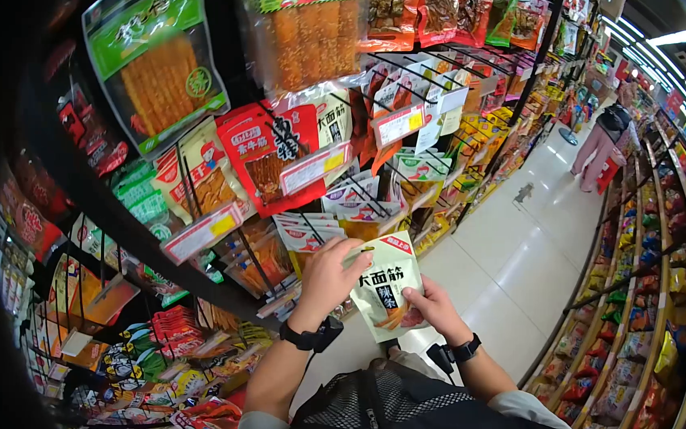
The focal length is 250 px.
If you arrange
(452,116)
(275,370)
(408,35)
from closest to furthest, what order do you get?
(275,370), (408,35), (452,116)

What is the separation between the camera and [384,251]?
0.41 metres

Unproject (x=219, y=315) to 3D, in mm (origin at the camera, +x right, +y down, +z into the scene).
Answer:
(-358, 280, 600)

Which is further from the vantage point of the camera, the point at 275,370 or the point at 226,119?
the point at 226,119

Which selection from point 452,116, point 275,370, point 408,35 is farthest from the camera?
point 452,116

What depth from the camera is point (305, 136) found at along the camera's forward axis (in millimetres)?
463

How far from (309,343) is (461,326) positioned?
0.877 feet

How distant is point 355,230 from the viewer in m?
0.78

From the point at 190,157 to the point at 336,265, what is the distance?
0.33 meters

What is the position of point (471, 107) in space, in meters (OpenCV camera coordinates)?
(0.474, -0.406, 0.779)

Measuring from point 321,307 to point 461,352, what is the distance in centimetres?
27.9

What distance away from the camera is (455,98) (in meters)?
0.37

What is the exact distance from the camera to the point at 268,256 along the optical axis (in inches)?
26.74

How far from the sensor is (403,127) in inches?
13.01

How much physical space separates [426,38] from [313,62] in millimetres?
329

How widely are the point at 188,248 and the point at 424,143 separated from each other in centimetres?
61.0

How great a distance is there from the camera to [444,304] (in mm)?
394

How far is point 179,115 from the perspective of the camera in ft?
0.89

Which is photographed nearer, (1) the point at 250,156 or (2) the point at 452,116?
(1) the point at 250,156

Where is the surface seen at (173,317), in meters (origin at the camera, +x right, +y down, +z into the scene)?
(-0.459, 0.266, 0.501)

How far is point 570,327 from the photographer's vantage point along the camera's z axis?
3.460ft

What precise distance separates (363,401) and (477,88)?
94.7 centimetres
